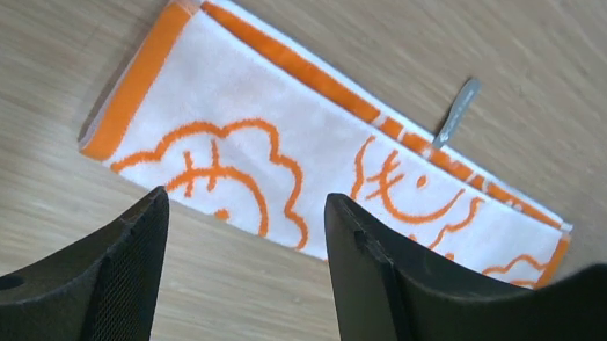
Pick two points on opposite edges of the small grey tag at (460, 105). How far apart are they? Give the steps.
Physical size ≈ 6.6 cm
Endpoints: (435, 147), (476, 79)
Size in pixels = √((476 − 435)² + (147 − 79)²) = 79 px
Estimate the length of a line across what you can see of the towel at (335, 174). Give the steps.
Physical size ≈ 13.3 cm
Endpoints: (290, 248), (380, 102)
Size in pixels = √((380 − 290)² + (248 − 102)²) = 172 px
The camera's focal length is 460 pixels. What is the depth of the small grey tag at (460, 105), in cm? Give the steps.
Depth = focal length × physical size ÷ size in pixels = 460 × 6.6 ÷ 79 = 38.4 cm
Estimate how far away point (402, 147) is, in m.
0.363
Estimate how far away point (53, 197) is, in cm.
28.1
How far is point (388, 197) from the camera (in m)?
0.376
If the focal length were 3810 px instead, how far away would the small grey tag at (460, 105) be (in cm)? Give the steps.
Depth = focal length × physical size ÷ size in pixels = 3810 × 6.6 ÷ 79 = 318.3 cm
